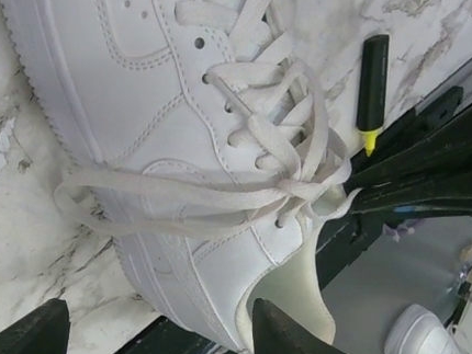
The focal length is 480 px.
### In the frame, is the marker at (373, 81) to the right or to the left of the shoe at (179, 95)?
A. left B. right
B

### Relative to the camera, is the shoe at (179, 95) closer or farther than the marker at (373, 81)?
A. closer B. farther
A

